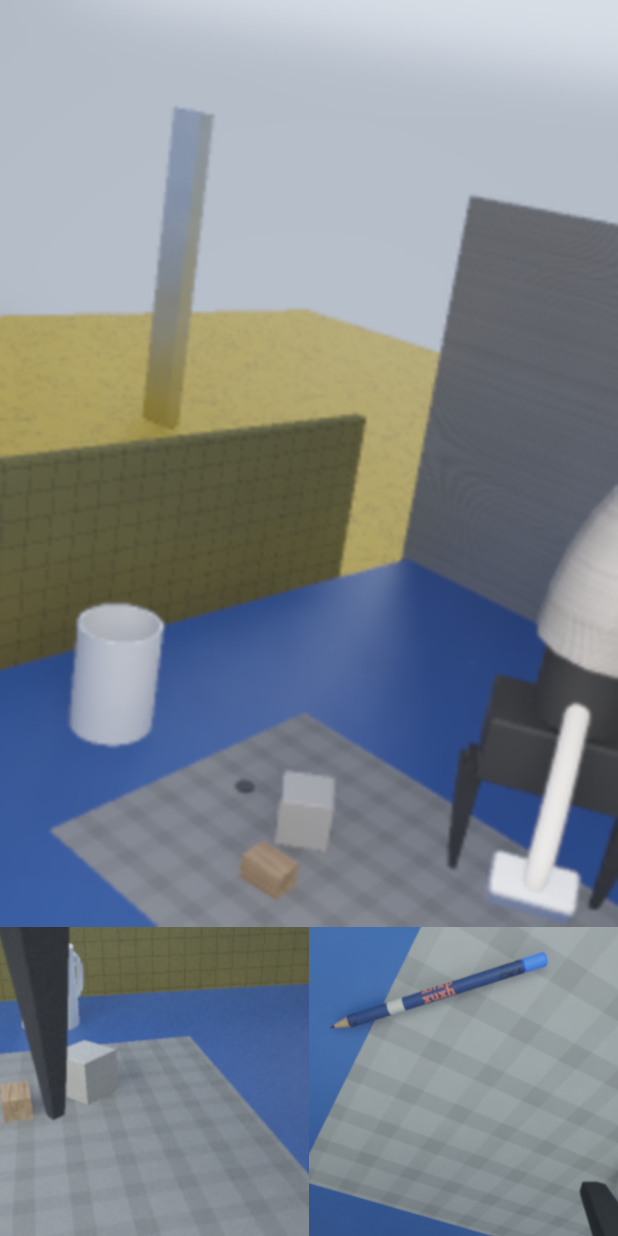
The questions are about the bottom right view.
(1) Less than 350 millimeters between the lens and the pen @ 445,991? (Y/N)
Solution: Y
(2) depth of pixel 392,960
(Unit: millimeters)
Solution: 187 millimeters
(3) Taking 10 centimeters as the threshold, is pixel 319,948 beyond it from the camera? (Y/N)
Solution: Y
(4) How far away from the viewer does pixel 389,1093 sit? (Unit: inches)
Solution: 9.6 inches
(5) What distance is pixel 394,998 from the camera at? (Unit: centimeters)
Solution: 20.1 centimeters
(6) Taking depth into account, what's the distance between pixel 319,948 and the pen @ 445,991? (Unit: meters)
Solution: 0.068 meters
